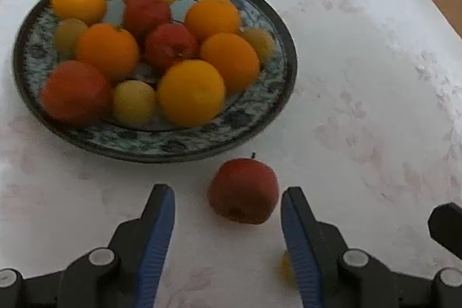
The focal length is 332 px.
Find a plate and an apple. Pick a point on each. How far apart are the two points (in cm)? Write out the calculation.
Plate: at (266, 113), depth ≈ 17.5 cm
Apple: at (243, 190), depth ≈ 13.8 cm
Difference across the image ≈ 3.5 cm
Depth difference = 17.5 - 13.8 = 3.7 cm
Distance = √(difference across the image² + depth difference²) = √(3.5² + 3.7²) = 5.1 cm
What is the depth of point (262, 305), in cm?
13.0
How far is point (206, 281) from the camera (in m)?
0.13
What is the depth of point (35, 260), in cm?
11.9
